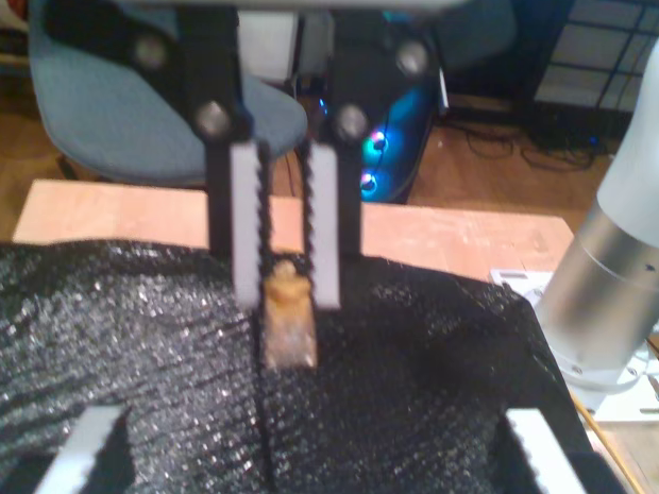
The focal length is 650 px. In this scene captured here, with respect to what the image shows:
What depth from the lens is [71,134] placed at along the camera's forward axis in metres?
1.20

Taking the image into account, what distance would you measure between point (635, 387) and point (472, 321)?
191 millimetres

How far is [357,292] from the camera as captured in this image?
20.06 inches

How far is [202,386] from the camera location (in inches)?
16.57

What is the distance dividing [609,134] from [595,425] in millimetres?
2576

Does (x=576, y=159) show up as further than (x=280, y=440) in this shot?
Yes

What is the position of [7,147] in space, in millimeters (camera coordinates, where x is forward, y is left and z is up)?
(1963, 964, 299)

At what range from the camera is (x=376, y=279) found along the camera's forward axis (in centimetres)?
52.5

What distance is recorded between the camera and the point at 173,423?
39.9 cm

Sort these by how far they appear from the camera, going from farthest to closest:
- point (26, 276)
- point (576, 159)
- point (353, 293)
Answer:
point (576, 159), point (353, 293), point (26, 276)

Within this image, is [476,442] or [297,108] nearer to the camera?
[476,442]

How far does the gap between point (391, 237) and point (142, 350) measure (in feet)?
1.13

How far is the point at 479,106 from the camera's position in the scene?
2.72m

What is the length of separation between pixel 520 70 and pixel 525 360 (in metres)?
2.37

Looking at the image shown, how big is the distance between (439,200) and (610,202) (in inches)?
68.73

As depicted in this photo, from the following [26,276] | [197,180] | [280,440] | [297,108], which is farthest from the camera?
[297,108]

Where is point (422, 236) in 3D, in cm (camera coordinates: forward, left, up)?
(71.7, -10.3, 1.2)

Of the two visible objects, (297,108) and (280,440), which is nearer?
(280,440)

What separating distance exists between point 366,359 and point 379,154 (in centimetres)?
141.1

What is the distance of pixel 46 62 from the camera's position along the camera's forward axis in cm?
136.1

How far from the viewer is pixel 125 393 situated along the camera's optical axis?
40.8cm

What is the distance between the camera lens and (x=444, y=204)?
2225 mm

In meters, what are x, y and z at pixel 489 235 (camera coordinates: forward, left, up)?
(0.742, -0.183, 0.013)
